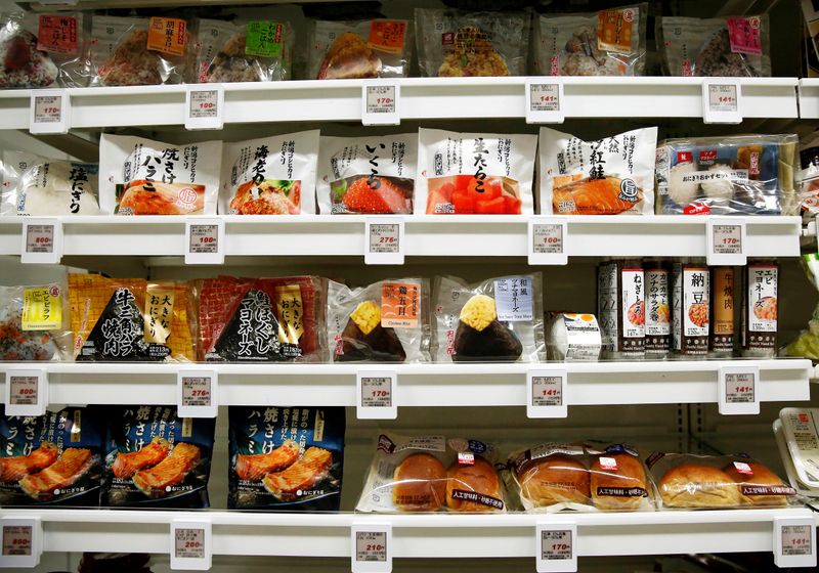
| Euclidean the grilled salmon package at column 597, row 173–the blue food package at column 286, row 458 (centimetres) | 41 |
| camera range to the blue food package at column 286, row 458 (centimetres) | 64 |
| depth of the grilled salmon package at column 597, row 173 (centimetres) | 65 |
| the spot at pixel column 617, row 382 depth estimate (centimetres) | 60 |
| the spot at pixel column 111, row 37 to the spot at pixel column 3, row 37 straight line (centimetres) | 10 |
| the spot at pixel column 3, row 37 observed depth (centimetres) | 67 |
